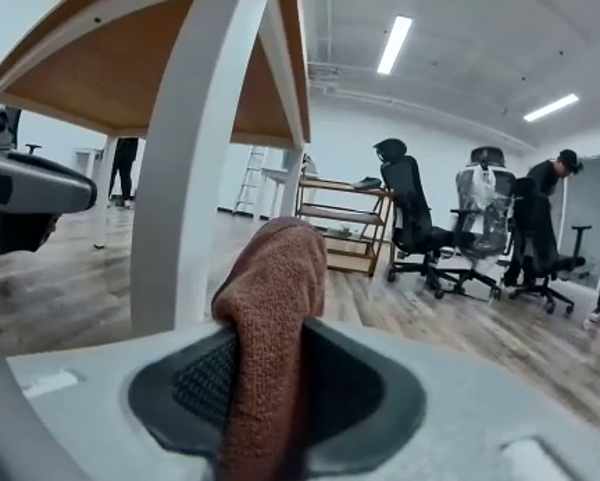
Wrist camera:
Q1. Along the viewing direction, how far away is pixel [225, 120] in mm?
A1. 146

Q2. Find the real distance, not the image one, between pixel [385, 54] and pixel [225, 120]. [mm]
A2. 3502

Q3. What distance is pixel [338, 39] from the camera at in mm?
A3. 2744

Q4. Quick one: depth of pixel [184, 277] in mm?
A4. 147

